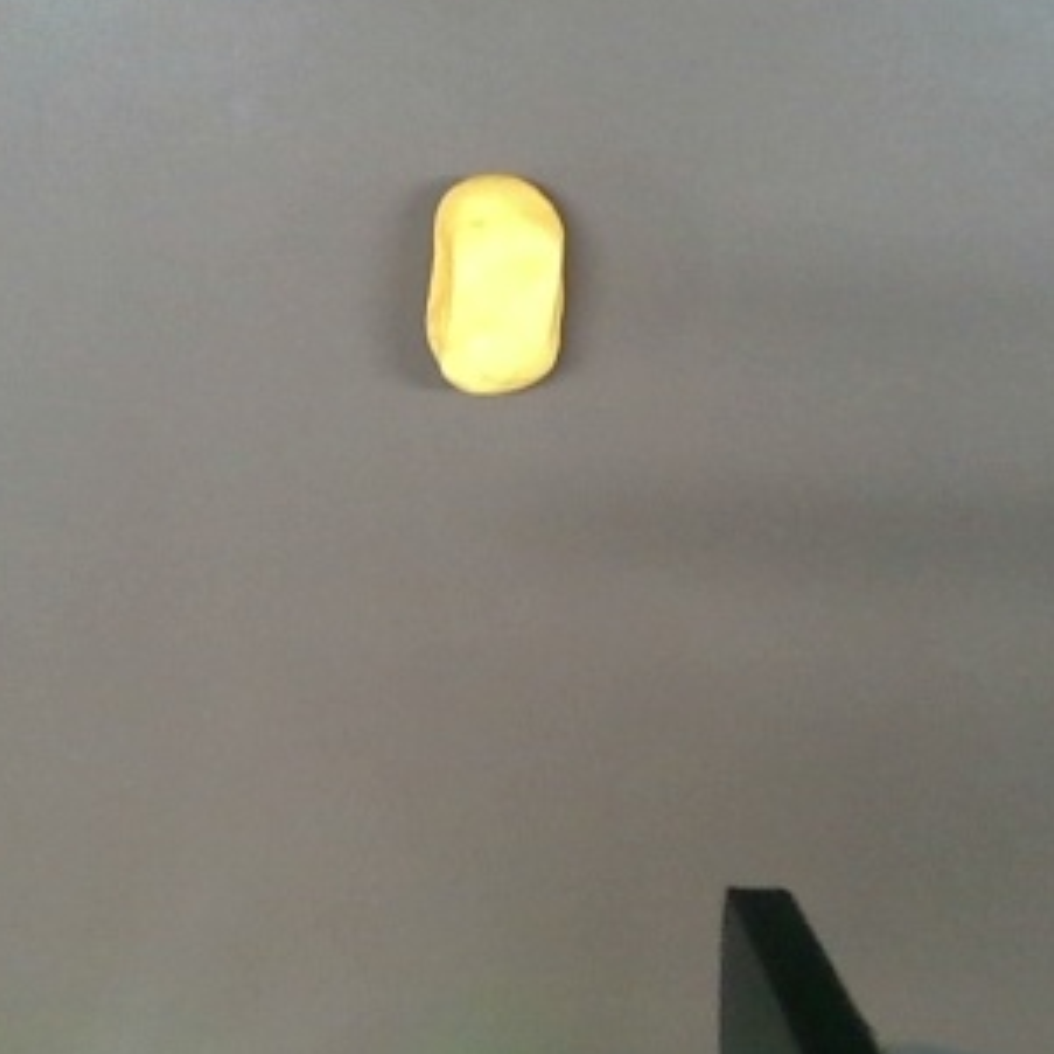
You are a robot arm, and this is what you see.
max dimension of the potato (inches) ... 4
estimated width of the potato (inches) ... 2
